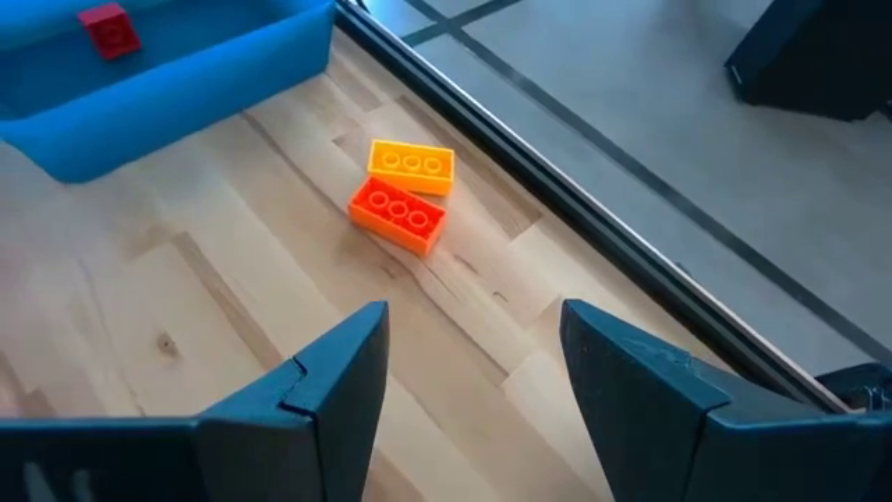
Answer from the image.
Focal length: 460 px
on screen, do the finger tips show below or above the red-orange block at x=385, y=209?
In the picture, the finger tips are below the red-orange block at x=385, y=209.

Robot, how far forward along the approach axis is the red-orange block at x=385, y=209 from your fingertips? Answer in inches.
I'd say 8.7in.

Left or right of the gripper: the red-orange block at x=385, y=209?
Going by the photo, left.

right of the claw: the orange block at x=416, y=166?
no

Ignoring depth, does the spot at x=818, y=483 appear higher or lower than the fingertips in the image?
The spot at x=818, y=483 is lower in the image.

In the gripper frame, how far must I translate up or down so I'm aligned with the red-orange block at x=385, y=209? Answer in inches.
It's 1.3in down in the gripper's frame.

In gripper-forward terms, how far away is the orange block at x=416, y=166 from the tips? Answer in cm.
25.2cm from the fingertips.

